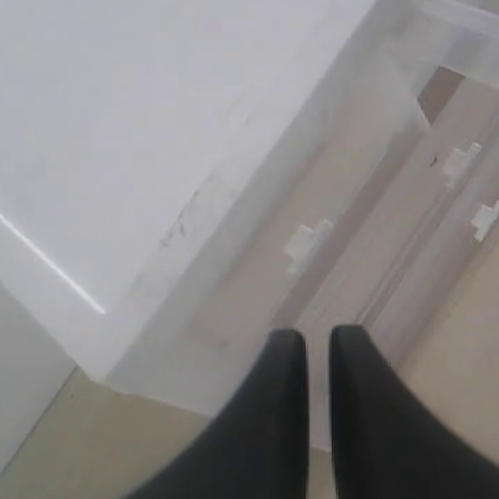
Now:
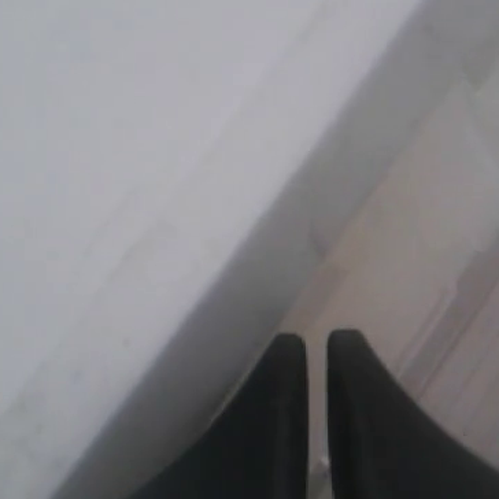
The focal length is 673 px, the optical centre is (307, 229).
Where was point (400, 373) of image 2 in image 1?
[358, 193]
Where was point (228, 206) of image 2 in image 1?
[289, 101]
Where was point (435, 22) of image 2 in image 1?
[372, 22]
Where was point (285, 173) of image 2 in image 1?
[312, 87]
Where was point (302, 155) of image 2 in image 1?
[319, 80]
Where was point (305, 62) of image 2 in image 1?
[317, 39]
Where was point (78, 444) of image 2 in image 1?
[239, 192]
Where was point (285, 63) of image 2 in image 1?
[308, 39]
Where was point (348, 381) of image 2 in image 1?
on the gripper
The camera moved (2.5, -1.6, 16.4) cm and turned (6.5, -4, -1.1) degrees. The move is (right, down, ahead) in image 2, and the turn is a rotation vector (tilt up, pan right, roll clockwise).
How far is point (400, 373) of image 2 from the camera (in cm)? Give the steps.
In image 1: (358, 193)
Lens distortion: small
With the camera's turn undone = (358, 193) rotated by (-6.5, 4, 1.1) degrees = (406, 271)
Shift in y = 271 - 373 = -102 px
Pixels from centre = 271 - 229 = 42 px
Depth = (focal length · move down - pixels from centre · move ahead) / shift = (673 · (-1.6) - 42 · 16.4) / (-102) = (-1076.8 - 688.8) / (-102) = -1765.6 / (-102) = 17.3 cm
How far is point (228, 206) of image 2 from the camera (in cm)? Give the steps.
In image 1: (289, 101)
Lens distortion: small
With the camera's turn undone = (289, 101) rotated by (-6.5, 4, 1.1) degrees = (338, 179)
Shift in x = 338 - 228 = 110 px
Pixels from centre = 338 - 307 = 31 px
Depth = (focal length · move right - pixels from centre · move ahead) / shift = (673 · 2.5 - 31 · 16.4) / 110 = (1682.5 - 508.4) / 110 = 1174.1 / 110 = 10.7 cm
